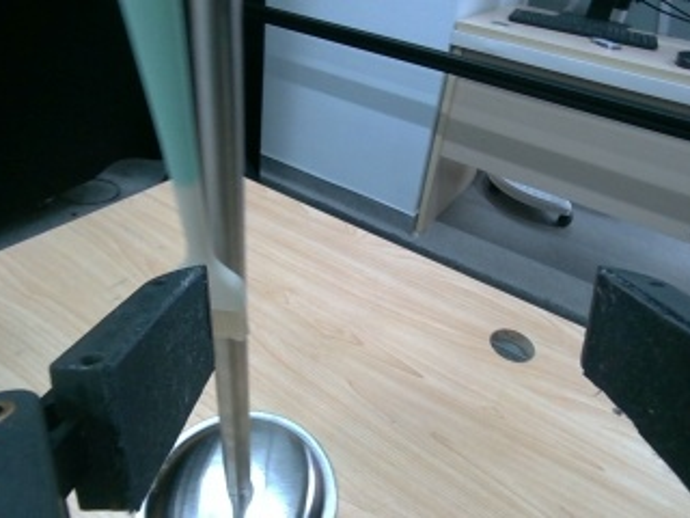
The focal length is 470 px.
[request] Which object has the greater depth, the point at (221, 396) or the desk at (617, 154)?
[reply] The desk at (617, 154), by depth.
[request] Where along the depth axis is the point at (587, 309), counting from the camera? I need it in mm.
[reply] Roughly 1494 mm.
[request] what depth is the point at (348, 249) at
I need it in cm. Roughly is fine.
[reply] About 63 cm from the camera.
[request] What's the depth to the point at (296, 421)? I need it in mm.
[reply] Somewhere near 413 mm.
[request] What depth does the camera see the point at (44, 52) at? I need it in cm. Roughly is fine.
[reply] I'd estimate 142 cm.
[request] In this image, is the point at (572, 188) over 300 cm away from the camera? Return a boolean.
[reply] False
